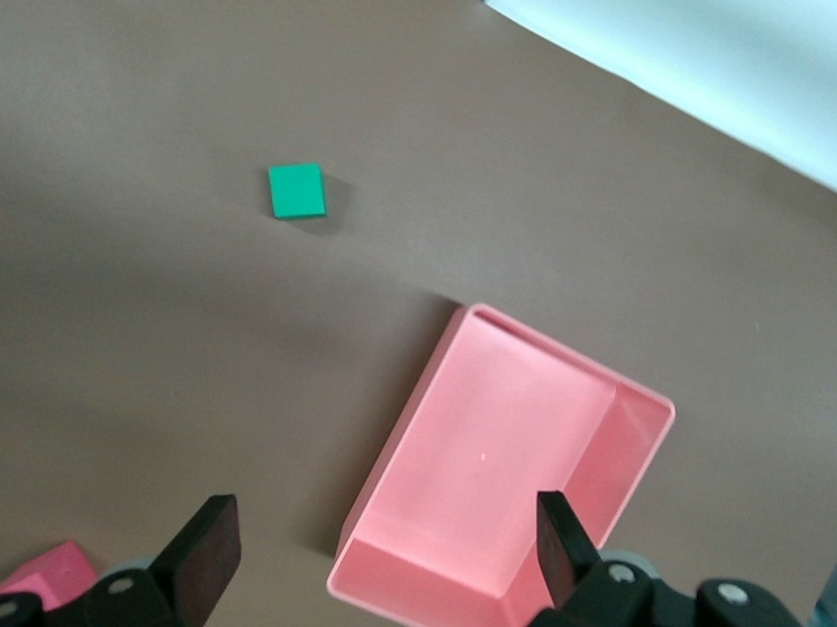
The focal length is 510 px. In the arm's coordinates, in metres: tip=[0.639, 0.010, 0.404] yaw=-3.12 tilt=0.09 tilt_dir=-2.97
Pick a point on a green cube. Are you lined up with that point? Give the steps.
Green cube: pixel (297, 190)
Where the gripper would land: (375, 332)
Error right in the image ≈ -0.074 m
Error up in the image ≈ 0.149 m
Image right, in the arm's axes = (cos(yaw), sin(yaw)) = (cos(-3.12), sin(-3.12)) = (-1.000, -0.022)
Image up, in the arm's axes = (-sin(yaw), cos(yaw)) = (0.022, -1.000)
Move = error right × image right + error up × image up = -0.074 × (-1.000, -0.022) + 0.149 × (0.022, -1.000) = (0.077, -0.147) m
Goal = tip + move = (0.639, 0.010) + (0.077, -0.147) = (0.716, -0.137) m
Length of the move = √(0.077² + (-0.147)²) = 0.166 m
Lined up (within 0.02 m)? 0.166 ≥ 0.02, so no
